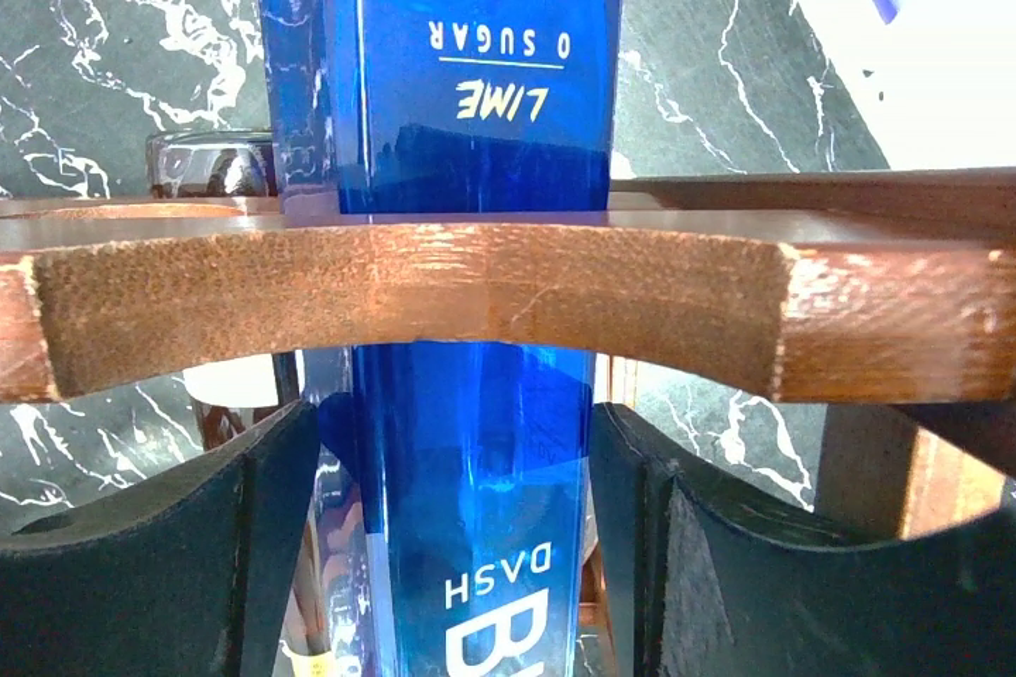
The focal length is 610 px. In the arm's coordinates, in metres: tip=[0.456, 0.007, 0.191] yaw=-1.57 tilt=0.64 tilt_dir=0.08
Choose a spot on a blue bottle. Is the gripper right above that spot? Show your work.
Blue bottle: pixel (469, 81)
Where the gripper would land: (457, 417)
Gap right in the image ≈ 0.006 m
Gap up in the image ≈ 0.070 m
Image right, in the arm's axes = (cos(yaw), sin(yaw)) = (cos(-1.57), sin(-1.57)) = (0.001, -1.000)
Image up, in the arm's axes = (-sin(yaw), cos(yaw)) = (1.000, 0.001)
Move = gap right * image right + gap up * image up = 0.006 * (0.001, -1.000) + 0.070 * (1.000, 0.001) = (0.070, -0.006) m
Goal = tip + move = (0.456, 0.007) + (0.070, -0.006) = (0.526, 0.001) m
Length of the move = sqrt(0.070^2 + (-0.006)^2) = 0.070 m
Lined up (within 0.02 m)? 0.070 >= 0.02, so no
